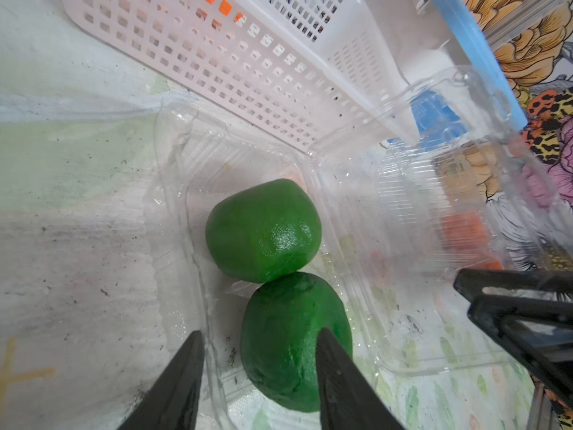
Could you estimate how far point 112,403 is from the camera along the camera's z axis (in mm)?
113

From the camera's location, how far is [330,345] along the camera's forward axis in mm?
86

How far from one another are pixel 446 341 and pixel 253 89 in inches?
15.94

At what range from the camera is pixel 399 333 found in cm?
30.1

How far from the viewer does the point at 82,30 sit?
16.4cm

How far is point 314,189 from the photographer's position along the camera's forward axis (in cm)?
29.0

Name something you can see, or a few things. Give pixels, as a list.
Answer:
- open clear clamshell (172,223)

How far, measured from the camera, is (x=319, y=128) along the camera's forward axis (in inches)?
9.54

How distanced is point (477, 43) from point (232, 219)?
34.5cm

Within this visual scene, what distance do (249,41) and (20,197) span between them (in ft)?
0.524

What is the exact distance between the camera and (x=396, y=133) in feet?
0.751

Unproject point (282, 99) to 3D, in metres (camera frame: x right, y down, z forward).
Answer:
(-0.004, -0.095, 0.209)

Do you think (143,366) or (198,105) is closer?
(143,366)

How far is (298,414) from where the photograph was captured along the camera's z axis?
7.01 inches

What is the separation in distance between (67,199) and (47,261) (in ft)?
0.110

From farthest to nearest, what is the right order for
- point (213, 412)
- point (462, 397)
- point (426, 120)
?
point (426, 120)
point (462, 397)
point (213, 412)

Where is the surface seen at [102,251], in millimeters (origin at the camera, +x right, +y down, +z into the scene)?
(-106, 20, 130)

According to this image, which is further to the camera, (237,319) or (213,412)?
(237,319)
